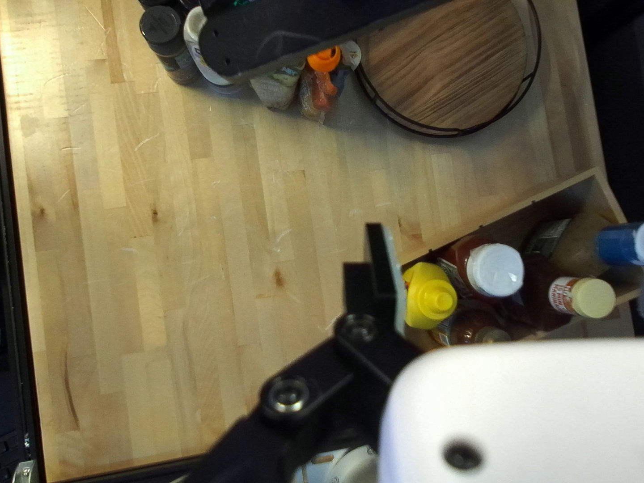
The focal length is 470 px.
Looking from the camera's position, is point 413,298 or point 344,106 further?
point 344,106

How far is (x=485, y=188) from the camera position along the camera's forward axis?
620 millimetres

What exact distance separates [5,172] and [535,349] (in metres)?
0.66

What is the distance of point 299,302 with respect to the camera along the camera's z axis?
0.60 meters

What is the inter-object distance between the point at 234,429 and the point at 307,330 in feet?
1.65

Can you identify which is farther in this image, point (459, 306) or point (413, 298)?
point (459, 306)

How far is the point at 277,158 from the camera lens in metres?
0.60

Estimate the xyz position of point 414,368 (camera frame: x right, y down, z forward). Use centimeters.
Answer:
(1.8, 2.5, 9.1)

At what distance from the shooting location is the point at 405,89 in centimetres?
59.2

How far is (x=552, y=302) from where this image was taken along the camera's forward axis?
0.45 m

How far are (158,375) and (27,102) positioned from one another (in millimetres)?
376

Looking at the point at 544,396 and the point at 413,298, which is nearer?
the point at 544,396

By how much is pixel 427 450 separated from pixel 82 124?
631mm

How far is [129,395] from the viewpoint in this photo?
579mm

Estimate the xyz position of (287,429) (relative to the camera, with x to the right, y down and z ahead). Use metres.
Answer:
(-0.007, 0.039, 0.099)

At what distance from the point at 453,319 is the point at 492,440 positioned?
46.5 cm

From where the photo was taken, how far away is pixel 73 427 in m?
0.57

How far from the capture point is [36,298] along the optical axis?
577 millimetres

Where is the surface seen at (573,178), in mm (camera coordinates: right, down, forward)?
(271, -68, 500)

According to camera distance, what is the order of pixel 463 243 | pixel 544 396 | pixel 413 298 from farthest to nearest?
pixel 463 243, pixel 413 298, pixel 544 396

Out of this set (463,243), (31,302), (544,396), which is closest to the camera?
(544,396)

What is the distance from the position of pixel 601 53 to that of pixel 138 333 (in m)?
0.89

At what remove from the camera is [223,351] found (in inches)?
23.17
